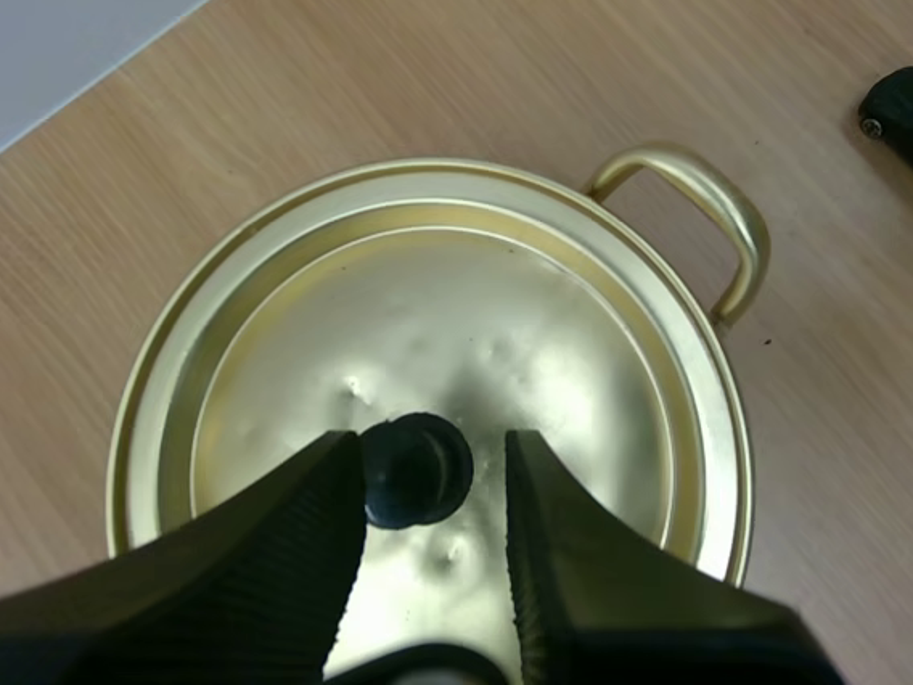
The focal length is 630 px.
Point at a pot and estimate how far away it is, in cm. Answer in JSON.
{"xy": [706, 394], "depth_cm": 16.4}
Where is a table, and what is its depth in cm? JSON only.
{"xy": [537, 44], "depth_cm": 26.6}
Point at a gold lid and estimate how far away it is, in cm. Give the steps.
Position in the image: (458, 315)
Edges: (118, 413), (742, 407)
Apparent size = sqrt((742 - 118)^2 + (413 - 407)^2) = 624 px
Actual size ≈ 16.8 cm
Depth = focal length * actual size / apparent size = 630 * 16.8 / 624 = 17.0 cm
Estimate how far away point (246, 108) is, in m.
0.272
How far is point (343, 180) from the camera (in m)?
0.181
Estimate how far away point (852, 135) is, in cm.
24.7
